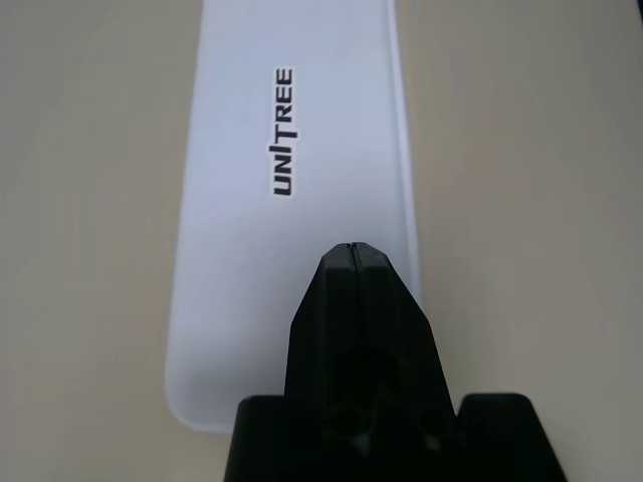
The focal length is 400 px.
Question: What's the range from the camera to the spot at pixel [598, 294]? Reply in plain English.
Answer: I'd say 11.6cm.

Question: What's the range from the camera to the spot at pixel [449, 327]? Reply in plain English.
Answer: I'd say 12.2cm.

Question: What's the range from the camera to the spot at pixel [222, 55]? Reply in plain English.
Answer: I'd say 16.6cm.

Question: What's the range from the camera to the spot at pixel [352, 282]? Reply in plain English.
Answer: I'd say 8.8cm.

